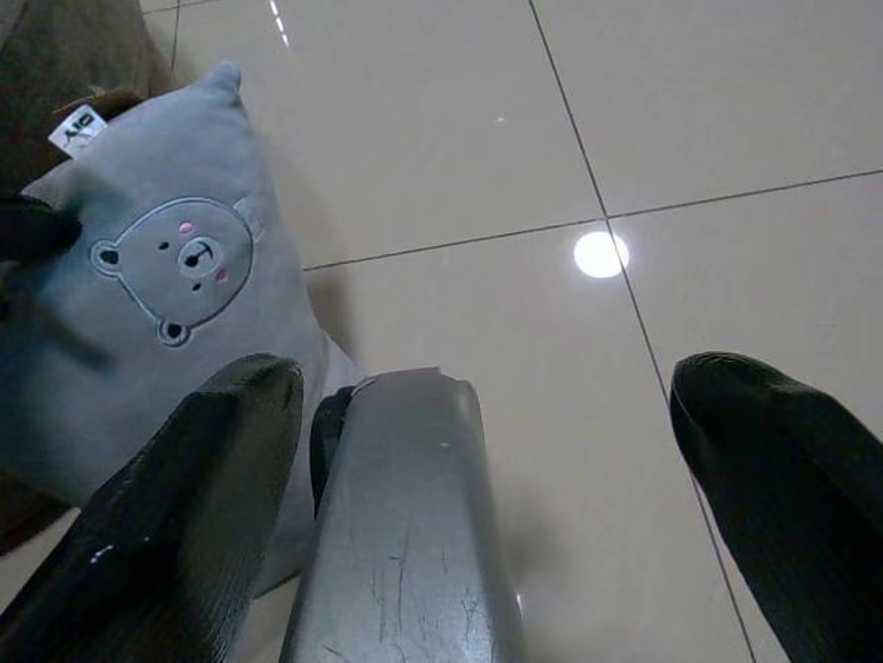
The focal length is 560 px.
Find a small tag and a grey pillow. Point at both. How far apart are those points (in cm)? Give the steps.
Small tag: at (84, 123), depth ≈ 32.4 cm
Grey pillow: at (180, 282), depth ≈ 33.1 cm
Offset across the image ≈ 10.4 cm
Depth offset = 33.1 - 32.4 = 0.7 cm
Straight-line distance = sqrt(offset across the image^2 + depth offset^2) = sqrt(10.4^2 + 0.7^2) = 10.4 cm
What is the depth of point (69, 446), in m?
0.338
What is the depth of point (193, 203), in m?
0.330
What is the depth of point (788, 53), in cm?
79.1
